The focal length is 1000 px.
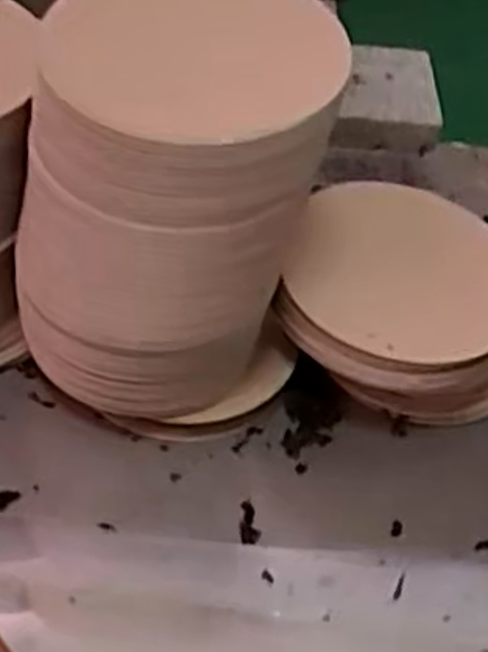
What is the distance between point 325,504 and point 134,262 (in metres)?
0.208

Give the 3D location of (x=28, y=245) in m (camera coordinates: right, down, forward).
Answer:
(-0.119, -0.044, 0.548)

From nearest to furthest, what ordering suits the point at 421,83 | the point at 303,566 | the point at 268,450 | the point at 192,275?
the point at 192,275 → the point at 303,566 → the point at 268,450 → the point at 421,83

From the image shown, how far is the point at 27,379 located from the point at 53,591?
0.522 ft

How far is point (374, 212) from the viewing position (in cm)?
64.6

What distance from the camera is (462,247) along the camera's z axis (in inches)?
24.90

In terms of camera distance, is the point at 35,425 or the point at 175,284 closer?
the point at 175,284

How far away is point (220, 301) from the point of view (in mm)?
540

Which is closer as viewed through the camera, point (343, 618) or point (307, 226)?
point (343, 618)

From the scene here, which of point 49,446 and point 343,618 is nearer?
point 343,618

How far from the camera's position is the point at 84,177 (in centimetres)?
49.8

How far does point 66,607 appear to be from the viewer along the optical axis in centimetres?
54.2

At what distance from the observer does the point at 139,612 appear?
55.1 centimetres

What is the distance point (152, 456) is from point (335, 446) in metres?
0.122

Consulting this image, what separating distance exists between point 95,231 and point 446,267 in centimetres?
22.7

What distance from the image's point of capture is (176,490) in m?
0.611

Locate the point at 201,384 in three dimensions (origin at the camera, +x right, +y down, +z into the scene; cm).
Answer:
(-2.5, 3.5, 58.9)

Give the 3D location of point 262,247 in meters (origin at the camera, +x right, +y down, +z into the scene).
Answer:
(0.009, -0.041, 0.526)

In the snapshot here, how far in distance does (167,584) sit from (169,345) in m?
0.141

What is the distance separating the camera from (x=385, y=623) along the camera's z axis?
553 millimetres

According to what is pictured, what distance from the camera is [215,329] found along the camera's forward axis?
0.552 m

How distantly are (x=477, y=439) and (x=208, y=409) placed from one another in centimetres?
18.5

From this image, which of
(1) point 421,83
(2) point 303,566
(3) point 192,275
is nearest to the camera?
(3) point 192,275
